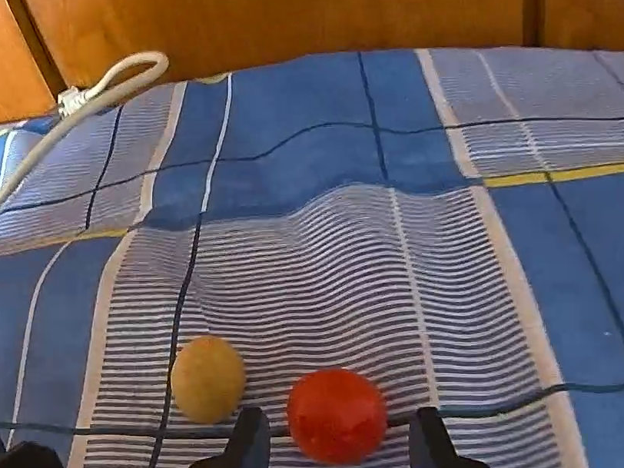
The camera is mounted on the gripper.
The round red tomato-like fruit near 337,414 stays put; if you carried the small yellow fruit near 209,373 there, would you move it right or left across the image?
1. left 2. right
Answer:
2
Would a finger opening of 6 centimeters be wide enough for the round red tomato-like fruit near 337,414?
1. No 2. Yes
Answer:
2
